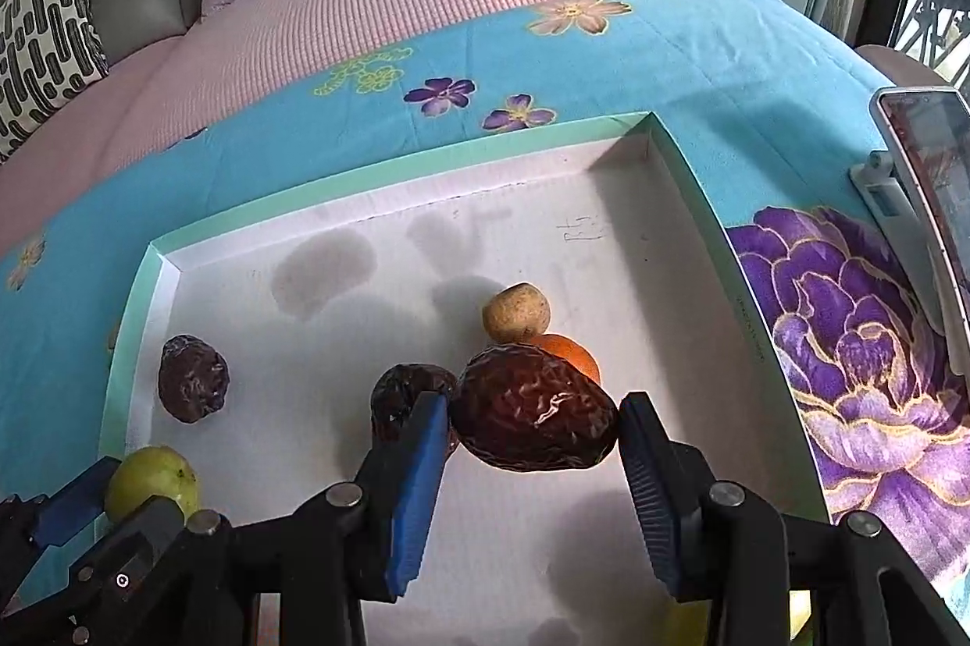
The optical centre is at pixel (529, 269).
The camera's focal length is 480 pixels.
Query: How many centimeters is the large wrinkled brown date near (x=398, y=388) from the camera along each axis? The axes are x forward, y right, z down; give signed x, y, z.
Result: (15.2, -4.3, 3.5)
